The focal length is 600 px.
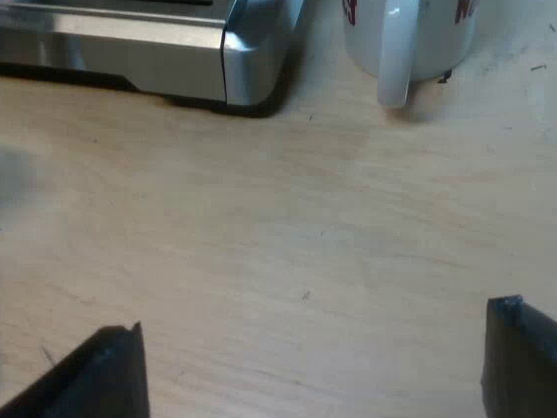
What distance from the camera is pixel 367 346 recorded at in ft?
0.949

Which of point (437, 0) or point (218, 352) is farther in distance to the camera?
point (437, 0)

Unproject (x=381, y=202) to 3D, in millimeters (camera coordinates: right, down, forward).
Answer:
(56, -4, 331)

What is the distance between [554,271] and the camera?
296 mm

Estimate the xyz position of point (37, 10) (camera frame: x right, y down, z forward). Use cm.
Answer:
(-14.2, -11.7, 36.8)

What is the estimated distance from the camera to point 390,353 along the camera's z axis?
286 mm

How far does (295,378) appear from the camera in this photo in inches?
11.25

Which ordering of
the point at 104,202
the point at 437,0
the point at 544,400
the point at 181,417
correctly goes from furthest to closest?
the point at 104,202 → the point at 437,0 → the point at 181,417 → the point at 544,400

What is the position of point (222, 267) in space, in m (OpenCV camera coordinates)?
(-0.030, 0.031, 0.323)

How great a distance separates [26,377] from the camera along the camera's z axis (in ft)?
0.999

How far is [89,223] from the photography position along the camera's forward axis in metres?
0.350

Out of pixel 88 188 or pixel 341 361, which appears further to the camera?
pixel 88 188

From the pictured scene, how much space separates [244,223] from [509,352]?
0.246 meters

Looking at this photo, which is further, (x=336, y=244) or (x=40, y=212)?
(x=40, y=212)

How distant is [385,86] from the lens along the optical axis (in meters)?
0.319

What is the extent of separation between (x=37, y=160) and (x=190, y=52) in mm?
119

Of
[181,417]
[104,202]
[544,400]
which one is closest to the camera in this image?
[544,400]

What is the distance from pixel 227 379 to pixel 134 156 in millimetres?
154

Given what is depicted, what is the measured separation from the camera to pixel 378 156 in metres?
0.348

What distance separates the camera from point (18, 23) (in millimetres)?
370

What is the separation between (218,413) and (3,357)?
11.7 centimetres

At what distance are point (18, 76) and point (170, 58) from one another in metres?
0.134

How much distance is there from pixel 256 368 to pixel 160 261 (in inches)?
3.24
